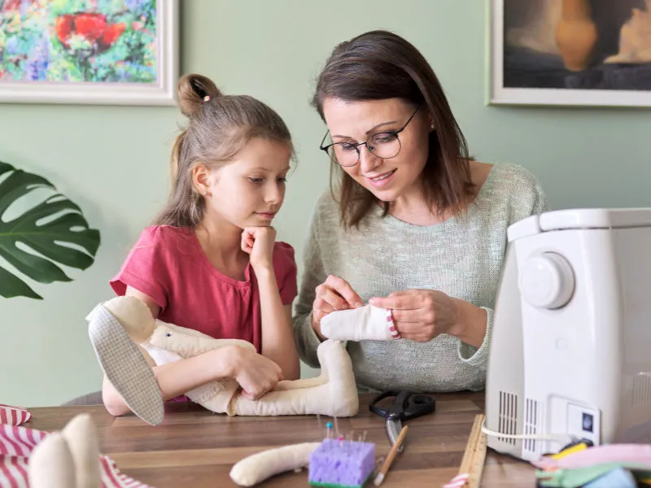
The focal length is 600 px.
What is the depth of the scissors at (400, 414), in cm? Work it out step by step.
Opposite edges: (387, 437), (434, 399)
True span across the view ~ 9.9 cm
Span in the image = sqrt((434 - 387)**2 + (437 - 399)**2) = 60 px
Depth = focal length * true span / span in the image = 600 * 9.9 / 60 = 99.0 cm
